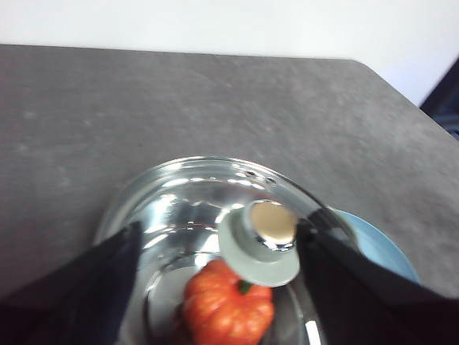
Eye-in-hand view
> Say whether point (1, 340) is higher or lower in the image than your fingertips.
lower
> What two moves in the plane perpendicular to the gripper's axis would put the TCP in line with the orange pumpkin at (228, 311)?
0.7 cm to the right, then 15.2 cm down
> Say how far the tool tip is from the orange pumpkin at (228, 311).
roughly 19.4 cm
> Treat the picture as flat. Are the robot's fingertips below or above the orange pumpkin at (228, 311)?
above
